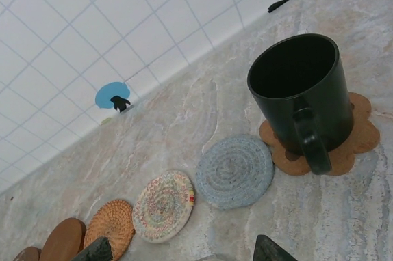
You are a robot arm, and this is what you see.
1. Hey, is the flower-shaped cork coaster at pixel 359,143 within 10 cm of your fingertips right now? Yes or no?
no
